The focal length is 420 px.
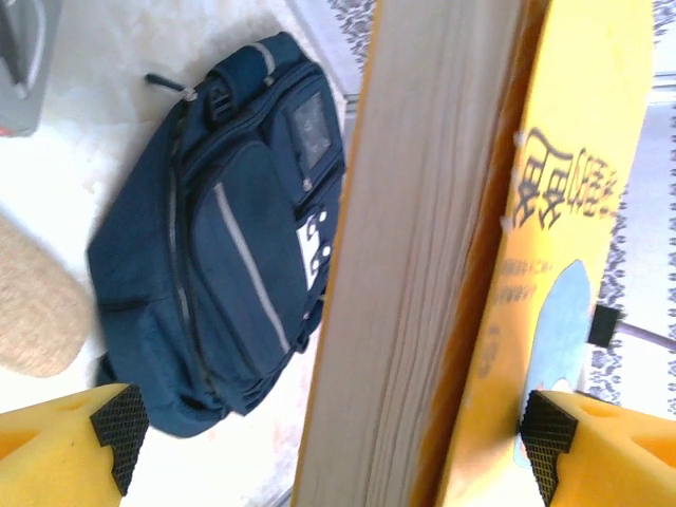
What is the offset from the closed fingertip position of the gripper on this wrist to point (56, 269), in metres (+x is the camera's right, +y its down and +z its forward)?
(-0.169, -0.026, 0.158)

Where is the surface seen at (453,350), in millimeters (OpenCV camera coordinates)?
(21, 16, 71)

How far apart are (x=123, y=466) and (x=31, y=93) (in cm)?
21.6

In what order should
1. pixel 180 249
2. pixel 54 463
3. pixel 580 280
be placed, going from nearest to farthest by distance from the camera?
1. pixel 54 463
2. pixel 580 280
3. pixel 180 249

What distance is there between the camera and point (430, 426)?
7.3 cm

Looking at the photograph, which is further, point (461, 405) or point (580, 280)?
point (580, 280)

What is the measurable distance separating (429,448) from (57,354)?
25.1cm

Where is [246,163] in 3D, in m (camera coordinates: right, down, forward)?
(-0.079, -0.088, 0.390)

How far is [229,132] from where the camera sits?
38.4 cm

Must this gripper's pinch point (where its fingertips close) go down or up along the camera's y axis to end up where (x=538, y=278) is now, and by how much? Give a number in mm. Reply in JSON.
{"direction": "up", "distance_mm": 30}

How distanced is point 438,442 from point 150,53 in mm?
369

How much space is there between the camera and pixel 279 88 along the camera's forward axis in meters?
0.46

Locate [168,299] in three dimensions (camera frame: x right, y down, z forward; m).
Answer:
(-0.114, 0.030, 0.290)

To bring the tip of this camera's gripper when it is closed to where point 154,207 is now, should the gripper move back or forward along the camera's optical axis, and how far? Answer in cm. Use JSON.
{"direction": "forward", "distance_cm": 20.2}

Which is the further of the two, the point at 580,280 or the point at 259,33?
the point at 259,33

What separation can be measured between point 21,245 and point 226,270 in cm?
16.2

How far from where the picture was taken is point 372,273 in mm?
76

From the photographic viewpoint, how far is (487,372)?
0.08m

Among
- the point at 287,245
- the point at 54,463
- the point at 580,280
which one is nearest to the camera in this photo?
the point at 54,463

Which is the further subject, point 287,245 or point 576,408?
point 287,245

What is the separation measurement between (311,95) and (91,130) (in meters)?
0.30

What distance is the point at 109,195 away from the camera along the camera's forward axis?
1.009 feet

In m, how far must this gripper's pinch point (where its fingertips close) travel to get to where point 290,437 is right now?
0.62

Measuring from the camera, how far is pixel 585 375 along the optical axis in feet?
2.28

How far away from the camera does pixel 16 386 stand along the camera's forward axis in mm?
250

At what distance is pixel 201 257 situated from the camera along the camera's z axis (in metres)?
0.34

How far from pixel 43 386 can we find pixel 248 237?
0.20 m
